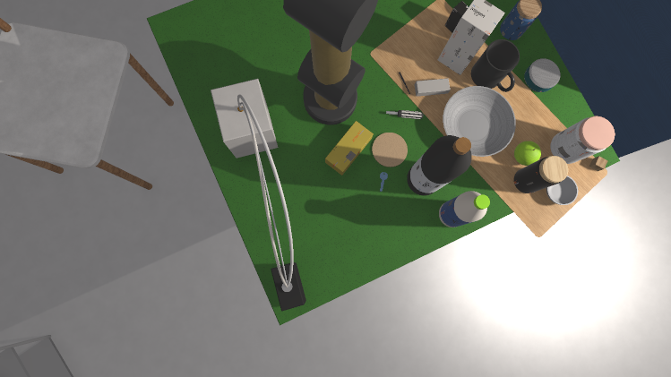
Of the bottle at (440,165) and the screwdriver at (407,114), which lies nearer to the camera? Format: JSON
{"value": "bottle"}
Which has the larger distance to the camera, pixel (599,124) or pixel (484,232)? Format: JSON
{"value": "pixel (484,232)"}
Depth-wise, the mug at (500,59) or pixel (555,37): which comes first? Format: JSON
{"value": "mug at (500,59)"}
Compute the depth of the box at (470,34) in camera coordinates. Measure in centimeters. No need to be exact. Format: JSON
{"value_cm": 98}
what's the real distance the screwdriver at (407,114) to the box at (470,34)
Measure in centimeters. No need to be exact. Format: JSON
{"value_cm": 24}
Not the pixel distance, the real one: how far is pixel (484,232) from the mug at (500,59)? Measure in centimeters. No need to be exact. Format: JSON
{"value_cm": 88}
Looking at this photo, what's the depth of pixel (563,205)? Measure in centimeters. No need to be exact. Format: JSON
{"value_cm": 109}
